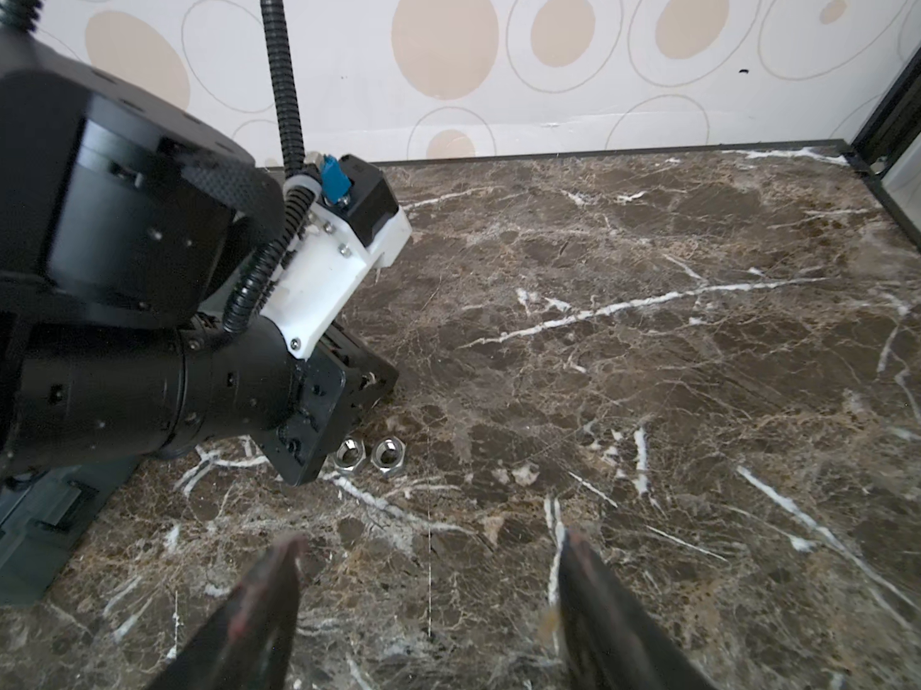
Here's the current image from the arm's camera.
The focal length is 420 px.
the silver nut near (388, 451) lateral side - left
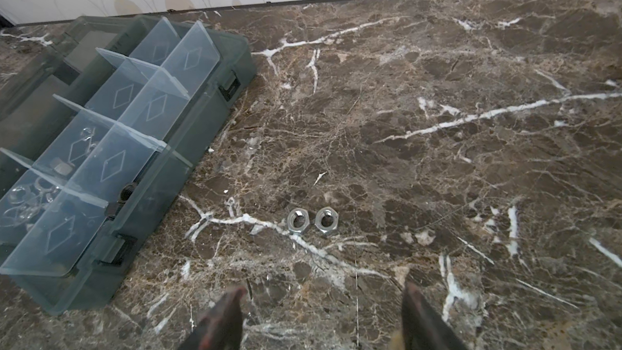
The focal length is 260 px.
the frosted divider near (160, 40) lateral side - left
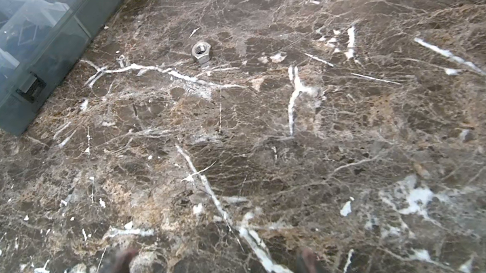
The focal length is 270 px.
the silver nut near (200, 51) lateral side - left
